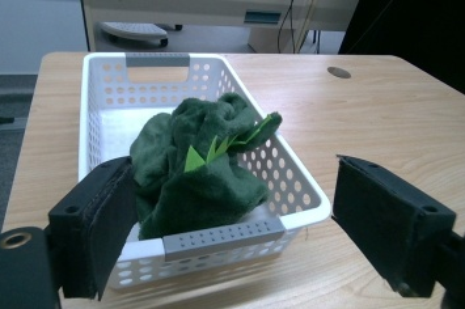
Question: How much length does the grey handle seen at 197,244 have (inches)? Roughly is fine. Format: JSON
Answer: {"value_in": 3}

Question: Could you tell me how far apart the white basket seen at 121,102 and the green cloth seen at 198,199 really are (inches)? Roughly is fine. Format: JSON
Answer: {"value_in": 9}

Question: Between the green cloth and the white basket, which is further from where the shot was taken? Format: JSON
Answer: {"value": "white basket"}

